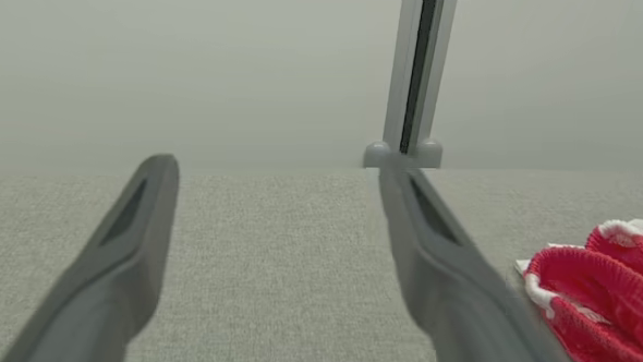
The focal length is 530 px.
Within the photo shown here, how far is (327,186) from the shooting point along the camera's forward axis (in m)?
0.439

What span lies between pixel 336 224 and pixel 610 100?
686mm

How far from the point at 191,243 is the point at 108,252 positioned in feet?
0.900

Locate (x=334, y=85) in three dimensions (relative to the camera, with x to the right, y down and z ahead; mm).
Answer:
(18, -145, 794)

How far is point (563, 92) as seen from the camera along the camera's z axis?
0.853 meters

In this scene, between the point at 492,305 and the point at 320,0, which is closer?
the point at 492,305

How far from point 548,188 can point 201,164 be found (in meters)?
0.532

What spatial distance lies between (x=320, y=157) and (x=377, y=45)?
19.7cm

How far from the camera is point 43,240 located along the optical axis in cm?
34.0

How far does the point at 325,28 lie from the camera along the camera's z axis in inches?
29.60

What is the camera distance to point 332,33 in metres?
0.756

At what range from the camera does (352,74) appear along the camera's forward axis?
0.789 meters

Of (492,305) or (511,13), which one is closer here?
(492,305)

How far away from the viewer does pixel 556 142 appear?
0.898 metres

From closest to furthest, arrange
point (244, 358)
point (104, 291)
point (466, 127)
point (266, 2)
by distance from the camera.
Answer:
point (104, 291) < point (244, 358) < point (266, 2) < point (466, 127)

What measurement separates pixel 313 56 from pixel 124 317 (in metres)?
0.721

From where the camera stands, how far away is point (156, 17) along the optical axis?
2.352 feet

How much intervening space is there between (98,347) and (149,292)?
0.015m

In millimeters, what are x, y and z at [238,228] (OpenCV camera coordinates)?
(-59, 33, 370)

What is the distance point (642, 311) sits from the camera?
253mm

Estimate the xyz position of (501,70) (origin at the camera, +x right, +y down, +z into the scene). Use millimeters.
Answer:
(278, -173, 825)

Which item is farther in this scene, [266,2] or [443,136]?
[443,136]

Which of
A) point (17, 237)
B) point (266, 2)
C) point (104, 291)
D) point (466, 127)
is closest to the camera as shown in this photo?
point (104, 291)
